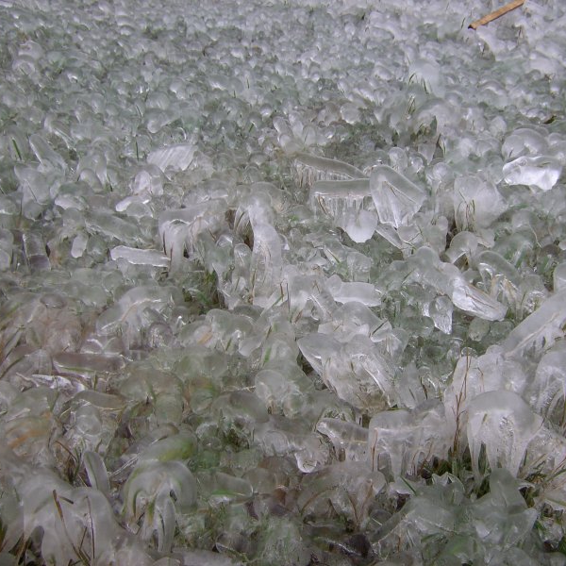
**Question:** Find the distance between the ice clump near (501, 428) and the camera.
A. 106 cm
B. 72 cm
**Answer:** B

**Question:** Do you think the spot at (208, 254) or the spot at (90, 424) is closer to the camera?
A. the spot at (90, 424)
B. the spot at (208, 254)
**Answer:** A

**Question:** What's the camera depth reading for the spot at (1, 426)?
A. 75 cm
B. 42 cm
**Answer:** A

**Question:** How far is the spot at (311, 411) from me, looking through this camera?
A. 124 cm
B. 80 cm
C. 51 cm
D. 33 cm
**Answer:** B

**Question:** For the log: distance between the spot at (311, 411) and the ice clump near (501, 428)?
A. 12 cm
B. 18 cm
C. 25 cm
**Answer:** B

